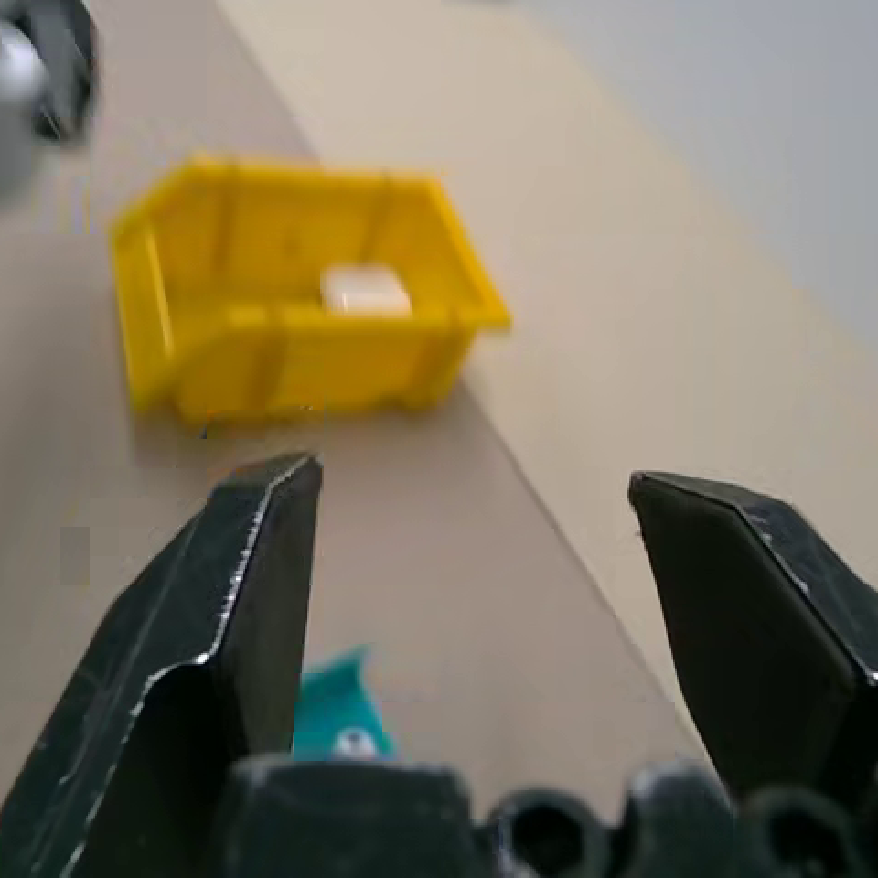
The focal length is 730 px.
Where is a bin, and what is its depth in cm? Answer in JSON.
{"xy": [295, 348], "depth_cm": 31.5}
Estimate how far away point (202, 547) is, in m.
0.07
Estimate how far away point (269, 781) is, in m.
0.05
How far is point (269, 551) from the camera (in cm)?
6.9
